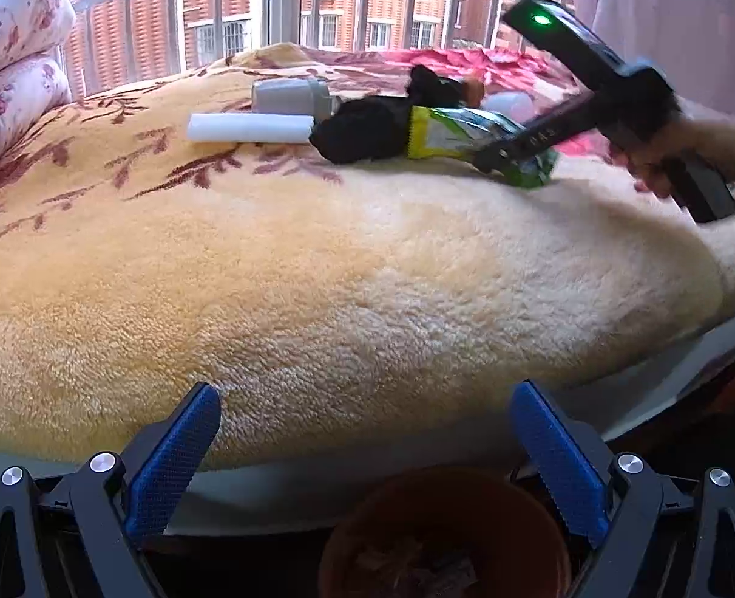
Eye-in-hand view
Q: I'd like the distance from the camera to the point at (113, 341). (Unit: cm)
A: 13 cm.
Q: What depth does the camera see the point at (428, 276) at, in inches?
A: 7 in.
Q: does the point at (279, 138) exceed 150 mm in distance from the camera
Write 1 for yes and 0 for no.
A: 1
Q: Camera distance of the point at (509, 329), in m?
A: 0.16 m.
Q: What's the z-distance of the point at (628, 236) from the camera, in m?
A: 0.21 m.
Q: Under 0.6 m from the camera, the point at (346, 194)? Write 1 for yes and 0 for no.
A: 1
